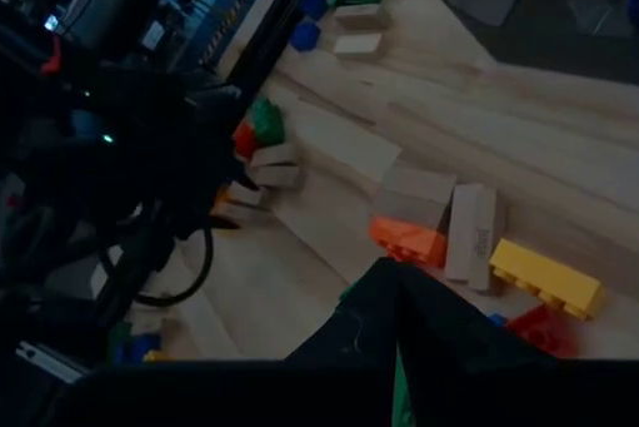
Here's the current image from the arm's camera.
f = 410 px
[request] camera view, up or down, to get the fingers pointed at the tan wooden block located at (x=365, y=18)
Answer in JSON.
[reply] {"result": "up"}
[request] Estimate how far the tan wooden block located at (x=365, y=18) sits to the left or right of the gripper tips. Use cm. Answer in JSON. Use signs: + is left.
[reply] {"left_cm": 0.5}
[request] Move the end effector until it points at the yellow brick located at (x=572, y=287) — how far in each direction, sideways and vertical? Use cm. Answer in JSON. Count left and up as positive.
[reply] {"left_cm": -11.4, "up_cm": -7.4}
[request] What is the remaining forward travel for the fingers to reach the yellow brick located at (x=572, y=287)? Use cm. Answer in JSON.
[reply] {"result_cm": 11.0}
